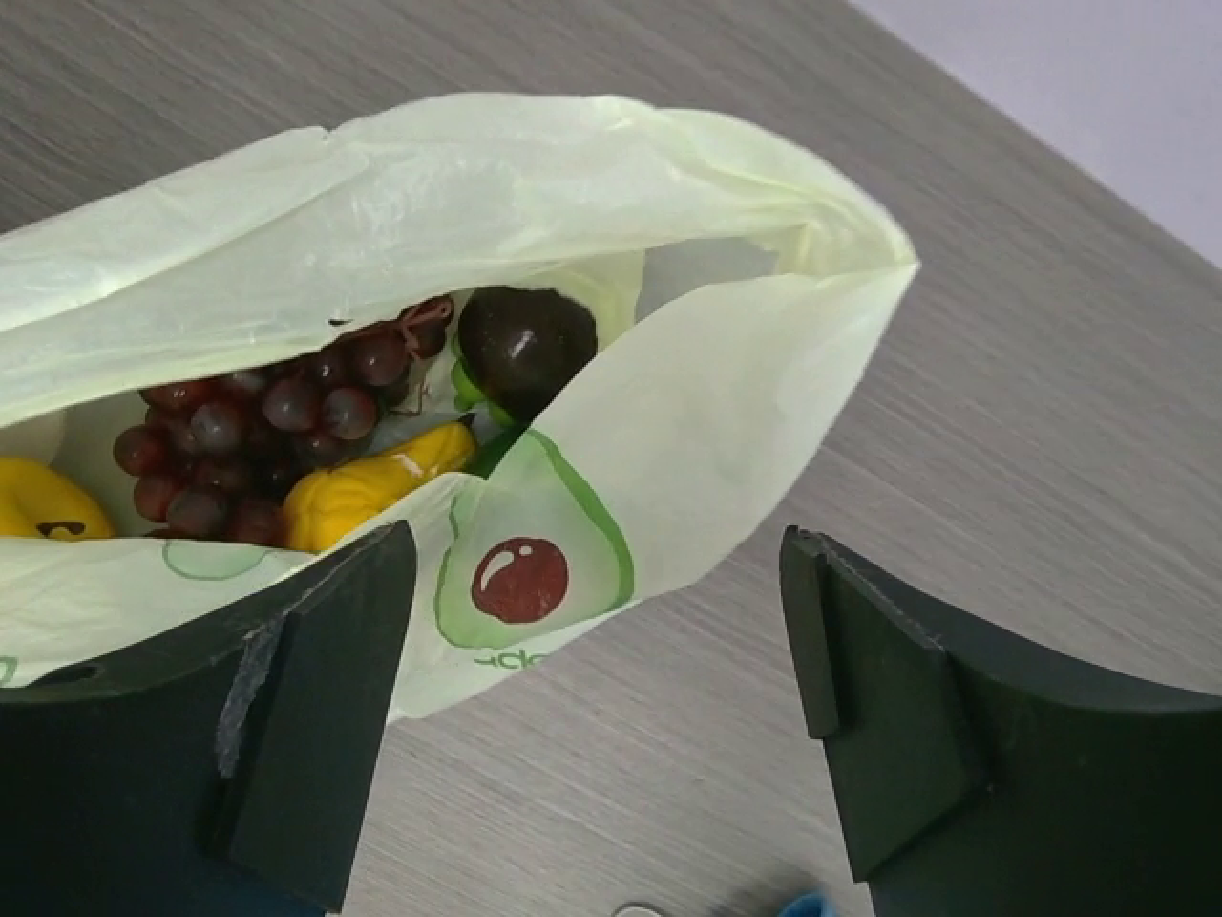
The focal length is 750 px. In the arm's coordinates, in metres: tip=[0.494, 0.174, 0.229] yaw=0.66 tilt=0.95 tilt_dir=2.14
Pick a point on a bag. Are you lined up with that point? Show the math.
Bag: pixel (701, 421)
Where the gripper would land, going straight down: (587, 542)
Gap right in the image ≈ 0.028 m
Gap up in the image ≈ 0.030 m
Image right, in the arm's axes = (cos(yaw), sin(yaw)) = (cos(0.66), sin(0.66)) = (0.790, 0.613)
Image up, in the arm's axes = (-sin(yaw), cos(yaw)) = (-0.613, 0.790)
Move = gap right * image right + gap up * image up = 0.028 * (0.790, 0.613) + 0.030 * (-0.613, 0.790) = (0.004, 0.041) m
Goal = tip + move = (0.494, 0.174) + (0.004, 0.041) = (0.498, 0.215) m
Length of the move = sqrt(0.004^2 + 0.041^2) = 0.041 m
Lined up (within 0.02 m)? 0.041 >= 0.02, so no
